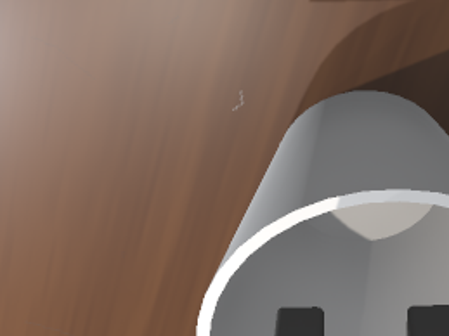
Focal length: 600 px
Question: Distance from camera to the cup @ [382, 277]: does it exceed 0.09 meters?
A: No
B: Yes
Answer: B

Question: Distance from camera to the spot at pixel [15, 241]: does it exceed 0.1 meters?
A: Yes
B: No
Answer: A

Question: Distance from camera to the spot at pixel [25, 267]: does it exceed 0.4 meters?
A: No
B: Yes
Answer: A

Question: Distance from camera to the spot at pixel [49, 272]: does it exceed 0.2 meters?
A: Yes
B: No
Answer: A

Question: Distance from camera to the spot at pixel [139, 19]: does it exceed 0.3 meters?
A: Yes
B: No
Answer: B

